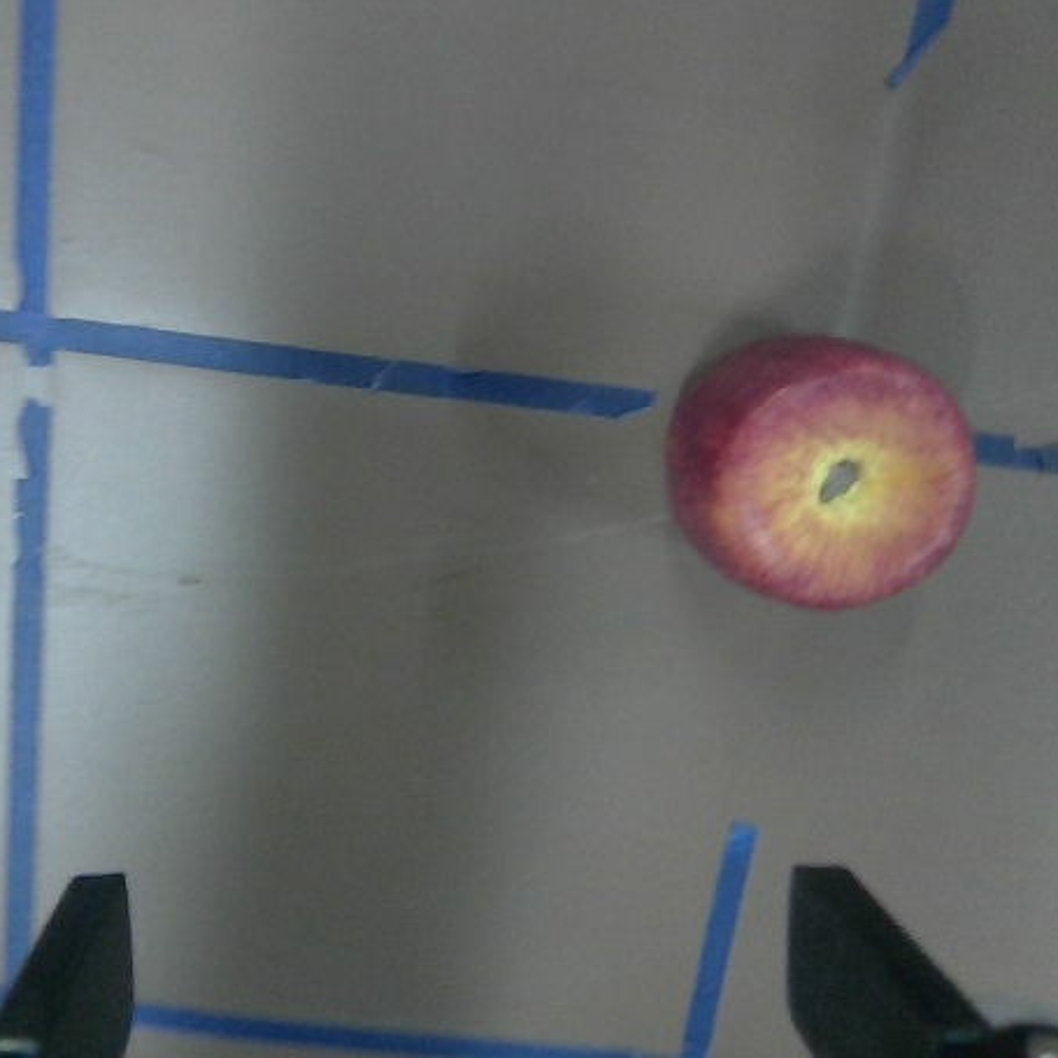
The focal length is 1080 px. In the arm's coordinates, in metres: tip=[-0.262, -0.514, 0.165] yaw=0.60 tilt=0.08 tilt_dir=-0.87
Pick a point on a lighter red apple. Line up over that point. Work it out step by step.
Lighter red apple: pixel (819, 454)
Spot straight below the gripper: (407, 572)
Error right in the picture ≈ 0.100 m
Error up in the picture ≈ 0.045 m
Picture right, in the arm's axes = (cos(yaw), sin(yaw)) = (cos(0.60), sin(0.60)) = (0.825, 0.565)
Picture up, in the arm's axes = (-sin(yaw), cos(yaw)) = (-0.565, 0.825)
Move = error right × picture right + error up × picture up = 0.100 × (0.825, 0.565) + 0.045 × (-0.565, 0.825) = (0.057, 0.094) m
New position = tip + move = (-0.262, -0.514) + (0.057, 0.094) = (-0.205, -0.420) m
Length of the move = √(0.057² + 0.094²) = 0.110 m
Lined up already (within 0.02 m)? 0.110 ≥ 0.02, so no
